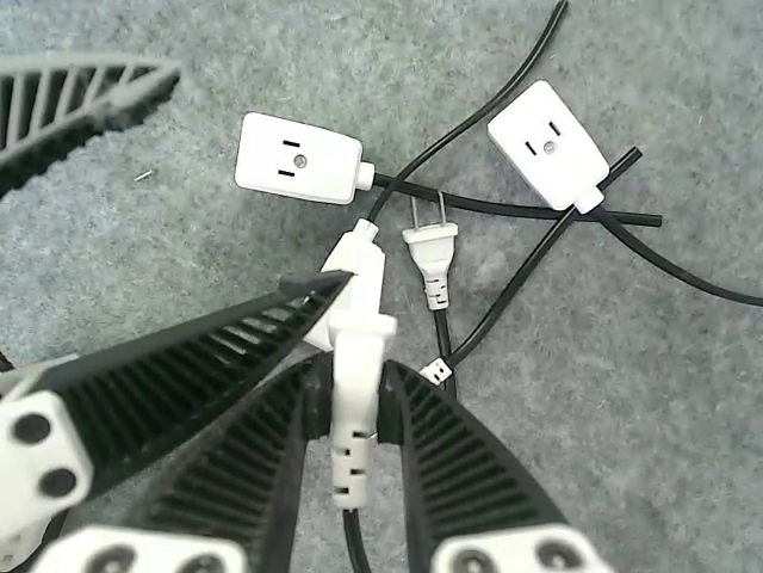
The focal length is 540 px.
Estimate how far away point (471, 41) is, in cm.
23.9
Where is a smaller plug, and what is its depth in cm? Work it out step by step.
Location: (433, 241)
Edges: (410, 251), (453, 251)
Apparent span = 453 − 410 = 43 px
Physical span ≈ 1.9 cm
Depth = focal length × physical span ÷ apparent span = 540 × 1.9 ÷ 43 = 23.9 cm
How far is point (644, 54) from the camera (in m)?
0.245
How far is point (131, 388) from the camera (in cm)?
9.5
